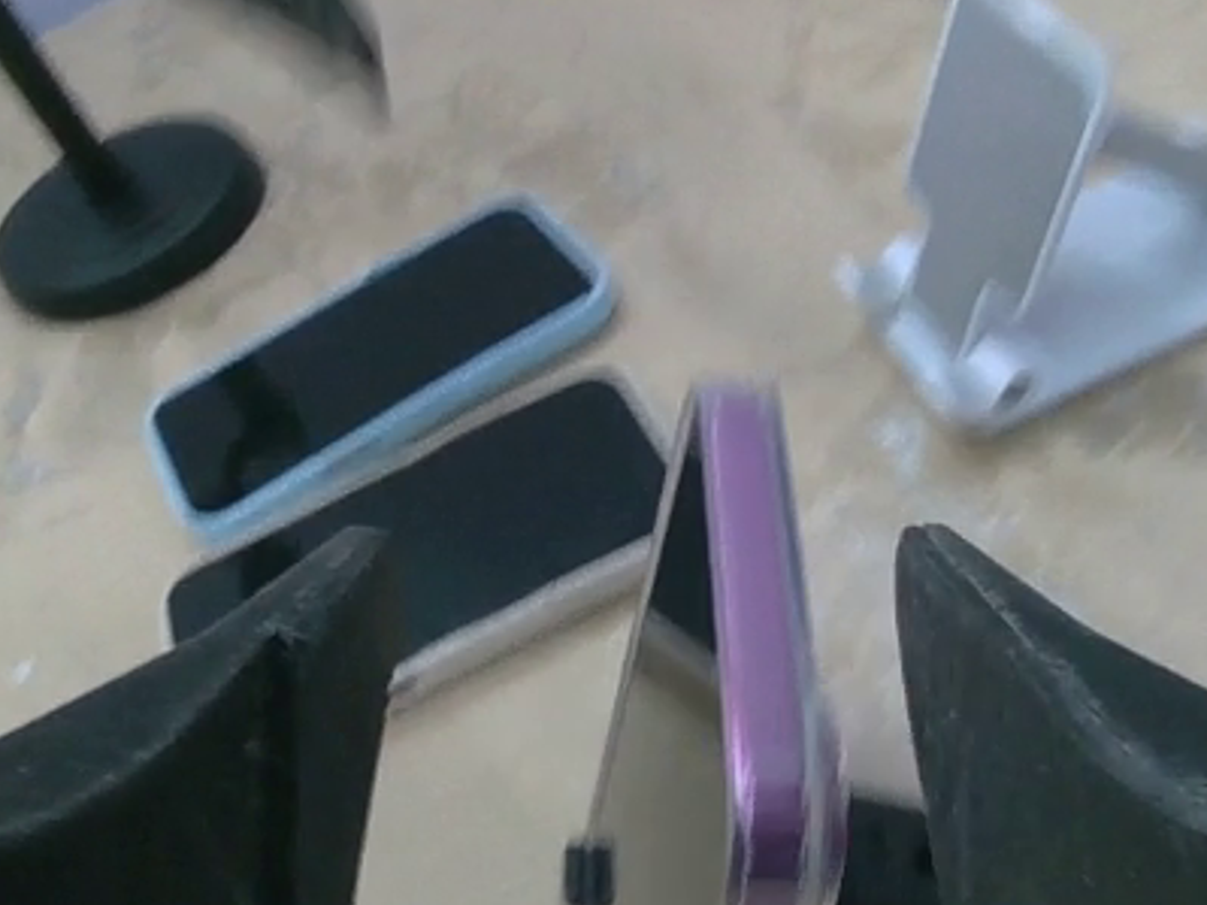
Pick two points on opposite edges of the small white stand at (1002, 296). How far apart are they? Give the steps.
True size ≈ 9.1 cm
Endpoints: (924, 400), (1139, 119)
Apparent size = sqrt((1139 - 924)^2 + (400 - 119)^2) = 354 px
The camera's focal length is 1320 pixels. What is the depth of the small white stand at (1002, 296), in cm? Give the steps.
Distance = focal length * true size / apparent size = 1320 * 9.1 / 354 = 33.9 cm
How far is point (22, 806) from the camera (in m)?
0.071
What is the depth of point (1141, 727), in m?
0.087
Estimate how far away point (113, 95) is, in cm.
61.8
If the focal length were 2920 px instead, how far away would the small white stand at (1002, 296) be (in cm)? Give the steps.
Distance = focal length * true size / apparent size = 2920 * 9.1 / 354 = 75.1 cm
